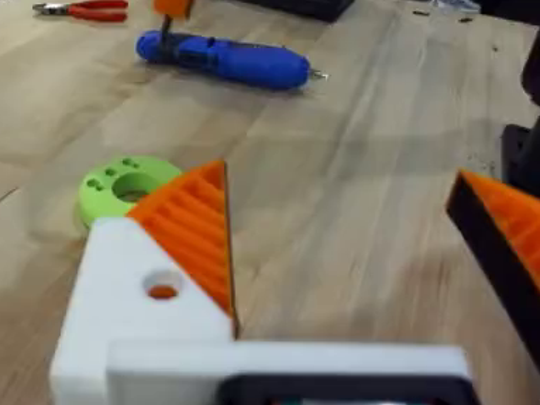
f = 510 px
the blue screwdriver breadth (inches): 1.7
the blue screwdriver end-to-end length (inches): 9.1
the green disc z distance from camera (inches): 16.3
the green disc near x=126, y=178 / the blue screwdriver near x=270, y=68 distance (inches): 9.1
